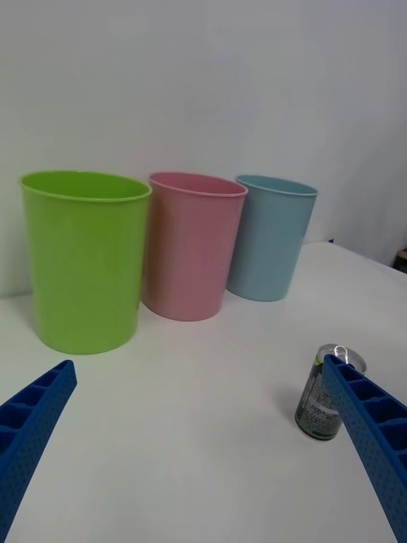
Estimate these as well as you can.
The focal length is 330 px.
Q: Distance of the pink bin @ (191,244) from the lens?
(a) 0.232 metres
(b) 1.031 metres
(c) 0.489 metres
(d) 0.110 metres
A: c
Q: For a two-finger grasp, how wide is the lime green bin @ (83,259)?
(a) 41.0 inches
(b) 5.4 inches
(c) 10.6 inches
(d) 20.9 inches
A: b
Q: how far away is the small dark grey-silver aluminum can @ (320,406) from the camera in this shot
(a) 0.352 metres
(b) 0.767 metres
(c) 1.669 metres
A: a
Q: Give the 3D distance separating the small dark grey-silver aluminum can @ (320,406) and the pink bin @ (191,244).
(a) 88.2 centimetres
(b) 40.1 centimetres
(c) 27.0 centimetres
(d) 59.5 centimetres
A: c
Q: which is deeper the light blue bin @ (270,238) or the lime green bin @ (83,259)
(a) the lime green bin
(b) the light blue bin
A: b
